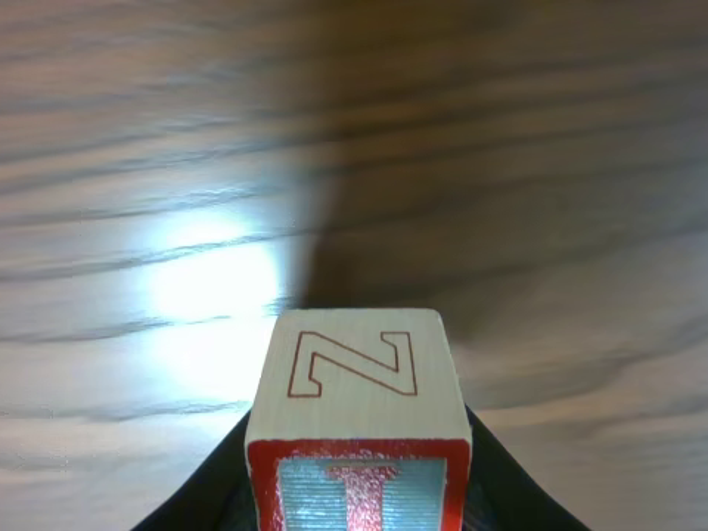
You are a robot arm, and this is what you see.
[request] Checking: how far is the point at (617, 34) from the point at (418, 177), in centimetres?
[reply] The distance is about 3.8 centimeters.
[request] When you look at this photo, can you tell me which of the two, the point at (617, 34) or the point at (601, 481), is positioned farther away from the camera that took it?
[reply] The point at (601, 481) is deeper.
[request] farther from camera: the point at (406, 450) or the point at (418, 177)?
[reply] The more distant is the point at (418, 177).
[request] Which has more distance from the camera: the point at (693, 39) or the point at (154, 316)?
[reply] The point at (154, 316), it's more distant.
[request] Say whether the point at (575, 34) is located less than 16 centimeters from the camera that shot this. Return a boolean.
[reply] true
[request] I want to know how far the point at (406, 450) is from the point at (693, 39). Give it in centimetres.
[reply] Somewhere around 7.6 centimeters.
